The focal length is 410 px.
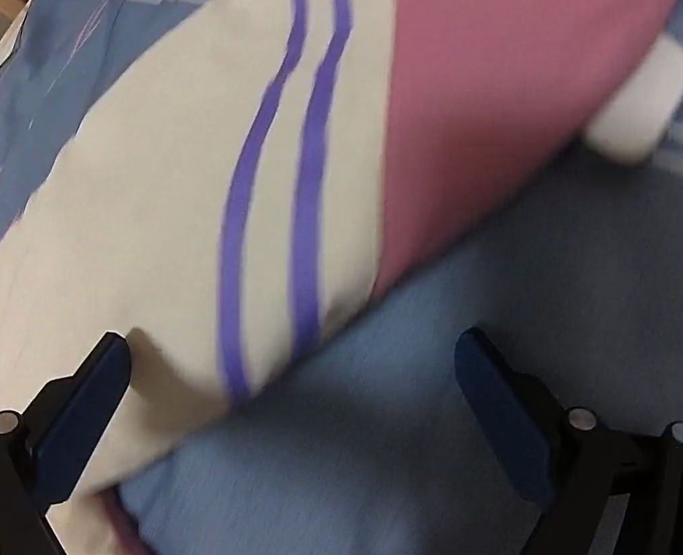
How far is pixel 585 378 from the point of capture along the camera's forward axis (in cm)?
9.5

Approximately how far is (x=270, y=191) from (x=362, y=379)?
5.9 centimetres

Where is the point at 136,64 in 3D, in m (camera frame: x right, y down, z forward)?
(-0.106, -0.109, 0.174)

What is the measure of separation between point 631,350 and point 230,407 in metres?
0.111

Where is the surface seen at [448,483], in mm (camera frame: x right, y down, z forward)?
(30, 57, 101)

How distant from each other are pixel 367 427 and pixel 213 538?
0.071 meters

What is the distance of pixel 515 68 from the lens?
8.8 cm

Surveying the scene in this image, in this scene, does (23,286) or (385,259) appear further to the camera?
(23,286)

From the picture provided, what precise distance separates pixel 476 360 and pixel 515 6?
0.096 m

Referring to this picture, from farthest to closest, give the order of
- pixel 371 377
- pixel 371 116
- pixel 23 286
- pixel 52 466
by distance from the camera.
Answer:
pixel 23 286 → pixel 371 377 → pixel 371 116 → pixel 52 466

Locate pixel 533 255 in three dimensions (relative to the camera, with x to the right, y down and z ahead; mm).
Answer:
(54, -5, 107)

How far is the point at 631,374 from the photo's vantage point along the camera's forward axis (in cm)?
8.9

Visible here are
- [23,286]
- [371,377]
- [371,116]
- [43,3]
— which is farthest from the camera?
[43,3]

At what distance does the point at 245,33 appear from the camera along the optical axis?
13.8 centimetres

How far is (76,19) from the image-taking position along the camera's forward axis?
34.1 centimetres

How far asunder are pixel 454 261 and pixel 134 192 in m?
0.108

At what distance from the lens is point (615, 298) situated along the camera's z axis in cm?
9.5

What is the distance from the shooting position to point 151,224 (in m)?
0.118

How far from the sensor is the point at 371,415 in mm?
114

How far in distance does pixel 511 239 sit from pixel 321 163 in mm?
58

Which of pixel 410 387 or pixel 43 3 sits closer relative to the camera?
pixel 410 387

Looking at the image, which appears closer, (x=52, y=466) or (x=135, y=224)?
(x=52, y=466)

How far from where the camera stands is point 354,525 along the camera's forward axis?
10.6 centimetres
